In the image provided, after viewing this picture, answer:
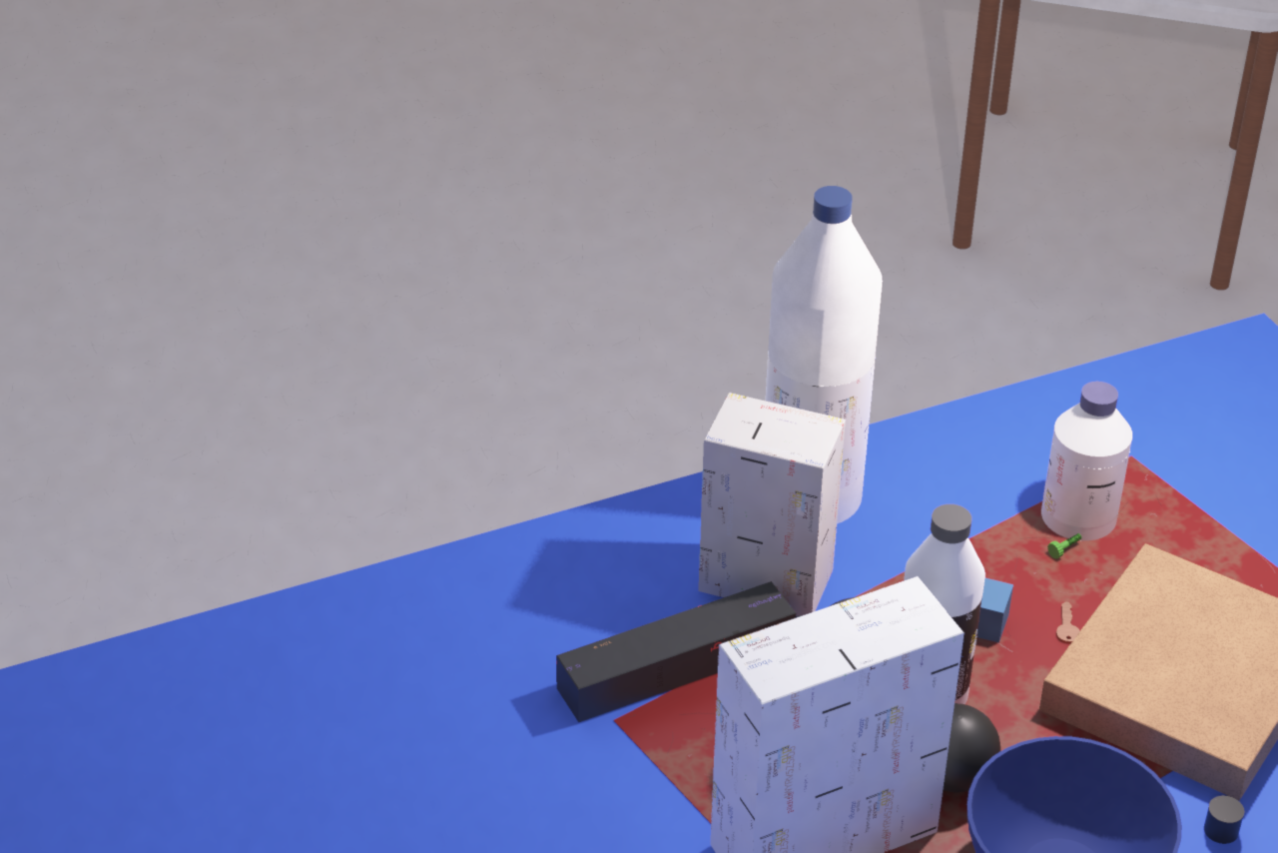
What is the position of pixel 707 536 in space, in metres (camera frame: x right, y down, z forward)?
(0.055, 0.089, 1.962)

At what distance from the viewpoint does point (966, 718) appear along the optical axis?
5.931ft

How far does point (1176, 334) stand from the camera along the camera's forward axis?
11.336 feet

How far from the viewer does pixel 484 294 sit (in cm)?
351.1

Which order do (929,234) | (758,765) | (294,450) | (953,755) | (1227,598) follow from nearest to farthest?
(758,765)
(953,755)
(1227,598)
(294,450)
(929,234)

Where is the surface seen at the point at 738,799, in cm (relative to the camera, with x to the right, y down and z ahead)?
(7.0, 26.4, 171.4)

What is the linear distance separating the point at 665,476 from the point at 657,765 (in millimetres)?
1364

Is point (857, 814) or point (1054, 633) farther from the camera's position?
point (1054, 633)

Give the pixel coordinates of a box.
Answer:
(836, 727)

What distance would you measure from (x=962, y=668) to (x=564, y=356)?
1.596 m

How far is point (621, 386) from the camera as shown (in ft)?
10.999

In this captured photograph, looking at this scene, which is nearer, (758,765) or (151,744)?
(758,765)

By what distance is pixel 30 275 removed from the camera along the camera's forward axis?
11.598 feet

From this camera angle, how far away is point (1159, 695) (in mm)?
1871

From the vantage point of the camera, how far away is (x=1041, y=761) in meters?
1.803

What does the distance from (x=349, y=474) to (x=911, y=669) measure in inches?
64.47

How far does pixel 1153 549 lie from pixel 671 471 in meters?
1.276

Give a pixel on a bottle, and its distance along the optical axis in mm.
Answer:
(828,331), 1932 mm

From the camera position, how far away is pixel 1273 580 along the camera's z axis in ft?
6.633
